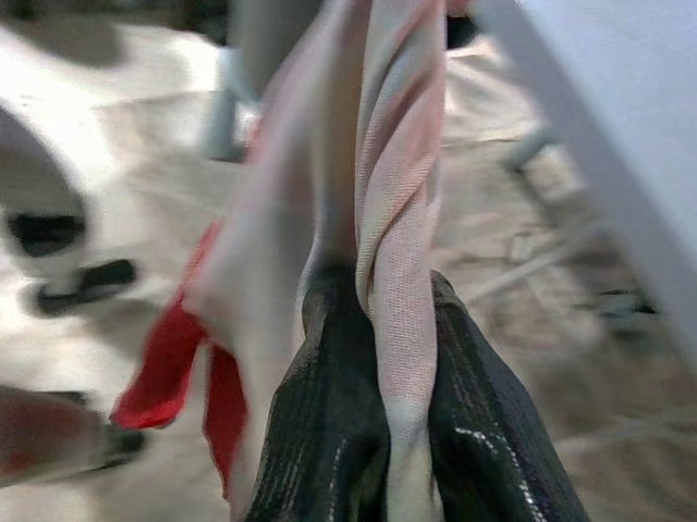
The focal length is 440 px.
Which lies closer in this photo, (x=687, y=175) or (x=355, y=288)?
(x=355, y=288)

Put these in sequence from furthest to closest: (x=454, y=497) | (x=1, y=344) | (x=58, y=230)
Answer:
(x=1, y=344)
(x=58, y=230)
(x=454, y=497)

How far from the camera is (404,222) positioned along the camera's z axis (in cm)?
6.2

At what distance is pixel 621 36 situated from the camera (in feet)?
1.304

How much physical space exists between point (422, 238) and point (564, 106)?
0.331 meters

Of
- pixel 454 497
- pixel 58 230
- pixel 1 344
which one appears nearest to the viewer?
pixel 454 497

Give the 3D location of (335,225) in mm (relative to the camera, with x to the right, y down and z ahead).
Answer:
(-2, -6, 89)

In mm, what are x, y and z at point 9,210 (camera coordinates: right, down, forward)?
(-352, -48, 455)

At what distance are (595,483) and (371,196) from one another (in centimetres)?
112.6

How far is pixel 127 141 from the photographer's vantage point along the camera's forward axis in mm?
933

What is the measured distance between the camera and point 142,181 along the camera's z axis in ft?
2.995

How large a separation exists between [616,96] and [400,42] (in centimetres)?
36.8

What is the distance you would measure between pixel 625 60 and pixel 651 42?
0.067 meters

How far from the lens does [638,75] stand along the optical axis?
37.8 centimetres

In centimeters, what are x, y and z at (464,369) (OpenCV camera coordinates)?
(1.6, 1.6, 6.1)

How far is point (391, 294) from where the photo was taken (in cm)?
6.2

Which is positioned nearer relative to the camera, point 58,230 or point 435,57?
point 435,57

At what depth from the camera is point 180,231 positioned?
0.901 metres

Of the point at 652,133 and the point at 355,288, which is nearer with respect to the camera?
the point at 355,288

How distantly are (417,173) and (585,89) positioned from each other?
0.341 metres

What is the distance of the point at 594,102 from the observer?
0.330 m

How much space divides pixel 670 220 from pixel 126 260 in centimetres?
83.5

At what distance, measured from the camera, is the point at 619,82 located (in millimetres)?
360
